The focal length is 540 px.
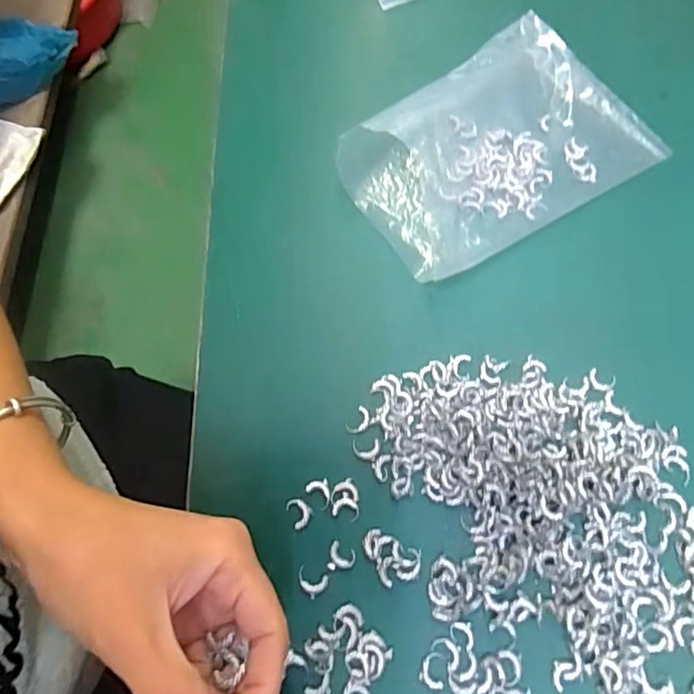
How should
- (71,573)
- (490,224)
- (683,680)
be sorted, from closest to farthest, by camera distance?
1. (71,573)
2. (683,680)
3. (490,224)

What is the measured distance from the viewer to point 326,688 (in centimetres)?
28.5

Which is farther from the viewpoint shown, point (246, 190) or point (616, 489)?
point (246, 190)

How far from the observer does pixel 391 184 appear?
354mm

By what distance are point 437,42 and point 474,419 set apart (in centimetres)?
29.1

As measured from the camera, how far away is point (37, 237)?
1.23 m

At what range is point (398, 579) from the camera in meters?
0.29

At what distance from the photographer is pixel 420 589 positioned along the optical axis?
0.959ft

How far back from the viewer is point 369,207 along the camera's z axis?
350 millimetres

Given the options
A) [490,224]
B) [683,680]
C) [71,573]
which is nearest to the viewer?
[71,573]

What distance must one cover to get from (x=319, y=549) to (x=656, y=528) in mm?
177

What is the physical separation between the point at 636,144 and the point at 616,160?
0.02 m

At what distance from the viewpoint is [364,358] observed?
32.4cm

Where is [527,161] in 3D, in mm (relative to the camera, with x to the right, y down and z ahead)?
(123, -128, 345)

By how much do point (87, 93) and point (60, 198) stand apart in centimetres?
32.3

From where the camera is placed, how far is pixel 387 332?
32.6 cm

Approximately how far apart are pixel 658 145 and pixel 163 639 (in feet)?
1.28

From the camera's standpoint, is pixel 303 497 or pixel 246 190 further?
pixel 246 190

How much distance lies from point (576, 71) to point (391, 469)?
30.4cm

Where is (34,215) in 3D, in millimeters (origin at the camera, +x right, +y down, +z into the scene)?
(-710, -310, 1214)

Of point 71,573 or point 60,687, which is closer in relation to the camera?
point 71,573

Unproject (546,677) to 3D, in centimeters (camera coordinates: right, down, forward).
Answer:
(9.8, 15.6, 28.1)

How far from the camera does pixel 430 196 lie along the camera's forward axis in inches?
13.78
